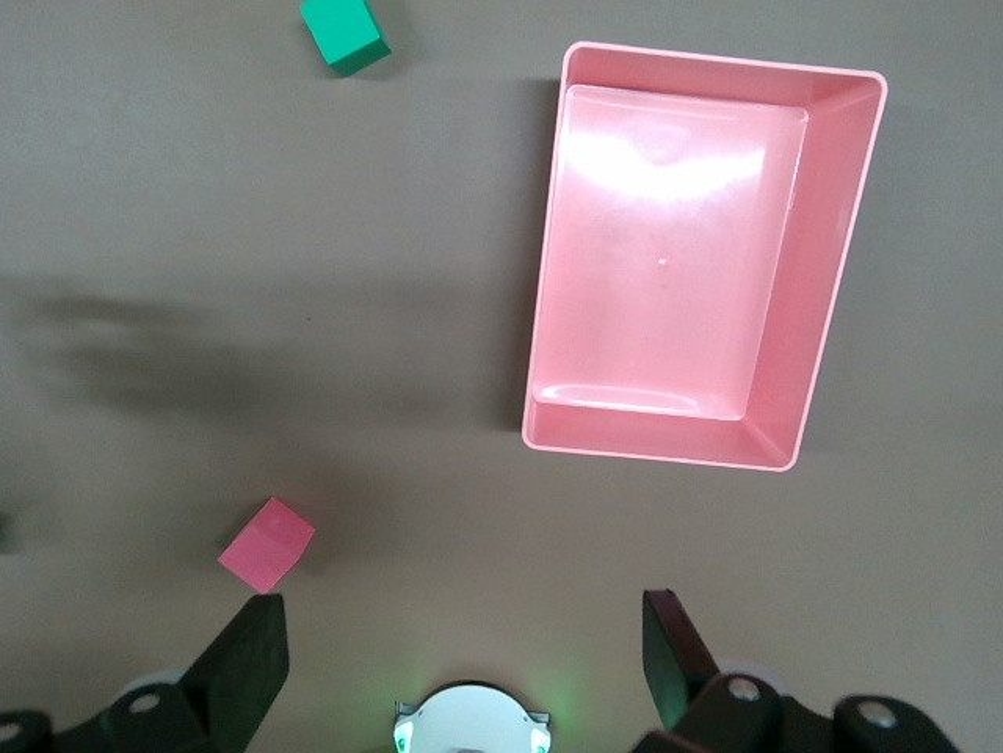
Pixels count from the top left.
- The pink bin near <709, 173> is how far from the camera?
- roughly 555 mm
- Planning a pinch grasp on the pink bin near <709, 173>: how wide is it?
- roughly 254 mm
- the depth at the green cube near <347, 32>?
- roughly 481 mm
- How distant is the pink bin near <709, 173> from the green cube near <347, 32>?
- roughly 334 mm
